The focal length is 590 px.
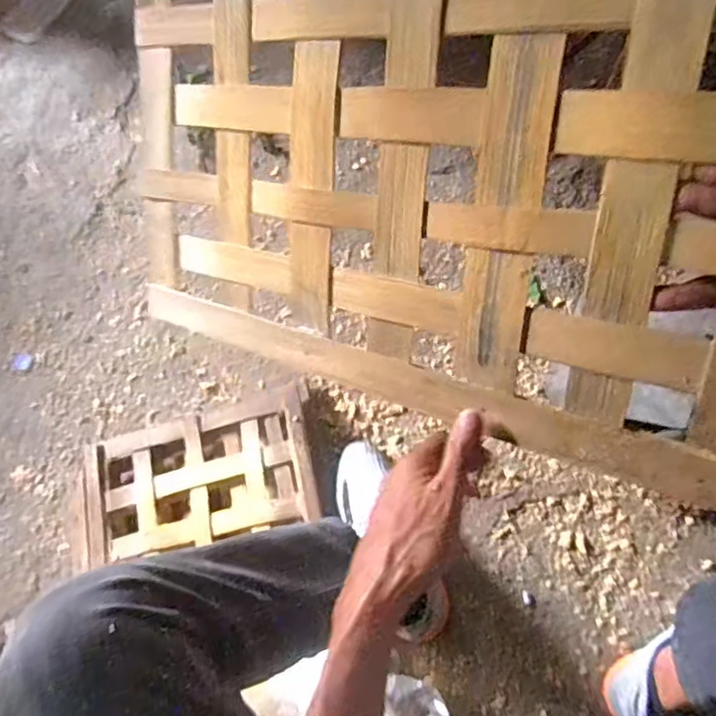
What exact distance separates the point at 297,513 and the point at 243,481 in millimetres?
97

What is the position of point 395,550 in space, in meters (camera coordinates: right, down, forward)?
(0.026, 0.124, 0.380)

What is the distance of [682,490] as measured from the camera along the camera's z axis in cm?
35.0

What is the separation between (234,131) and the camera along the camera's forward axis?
49.0 cm

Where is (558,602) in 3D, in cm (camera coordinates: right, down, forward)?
(27.9, 33.6, 80.0)

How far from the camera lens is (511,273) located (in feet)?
1.248

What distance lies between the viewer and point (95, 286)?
1.081m

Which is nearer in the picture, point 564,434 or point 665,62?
point 665,62

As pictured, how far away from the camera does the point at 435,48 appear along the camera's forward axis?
376mm

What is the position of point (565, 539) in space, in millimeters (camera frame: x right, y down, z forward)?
(297, 257, 820)

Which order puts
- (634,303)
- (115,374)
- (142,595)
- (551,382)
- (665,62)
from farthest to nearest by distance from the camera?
(115,374) → (142,595) → (551,382) → (634,303) → (665,62)

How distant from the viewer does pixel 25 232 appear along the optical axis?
1138 millimetres

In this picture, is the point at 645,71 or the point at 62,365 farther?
the point at 62,365

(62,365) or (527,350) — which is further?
(62,365)

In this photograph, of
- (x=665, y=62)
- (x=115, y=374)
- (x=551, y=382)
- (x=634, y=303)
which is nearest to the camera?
(x=665, y=62)

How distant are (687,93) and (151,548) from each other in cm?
82.1

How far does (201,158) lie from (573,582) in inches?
28.07

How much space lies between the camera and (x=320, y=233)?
46.1cm

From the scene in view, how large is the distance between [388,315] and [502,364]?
9.6cm

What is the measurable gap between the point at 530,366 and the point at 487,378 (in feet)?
0.106

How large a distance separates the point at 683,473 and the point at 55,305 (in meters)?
1.057

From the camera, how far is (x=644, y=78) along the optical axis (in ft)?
1.016

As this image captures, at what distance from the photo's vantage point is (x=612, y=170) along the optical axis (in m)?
0.329
